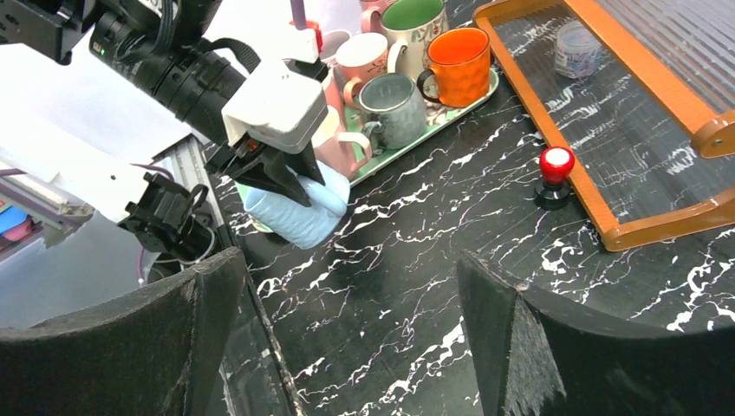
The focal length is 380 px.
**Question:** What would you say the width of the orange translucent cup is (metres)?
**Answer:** It's about 0.086 m across.

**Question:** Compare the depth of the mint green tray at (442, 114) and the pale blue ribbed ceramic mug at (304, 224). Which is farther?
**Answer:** I think the mint green tray.

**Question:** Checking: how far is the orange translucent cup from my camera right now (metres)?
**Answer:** That's 0.524 m.

